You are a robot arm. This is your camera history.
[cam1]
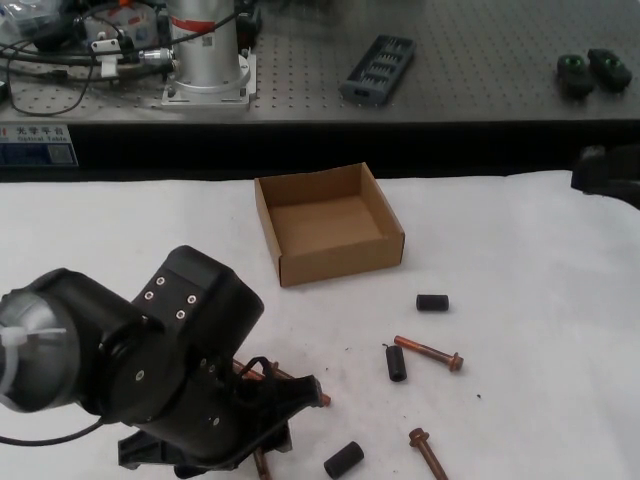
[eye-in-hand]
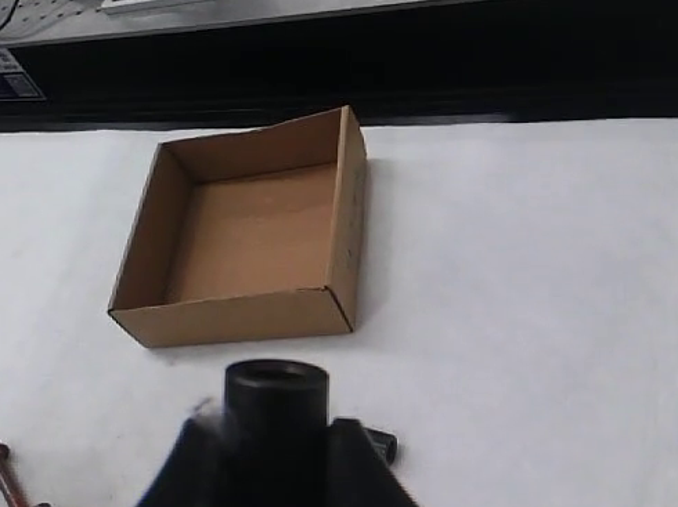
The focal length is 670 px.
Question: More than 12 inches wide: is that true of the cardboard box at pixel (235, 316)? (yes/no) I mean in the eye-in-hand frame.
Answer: no

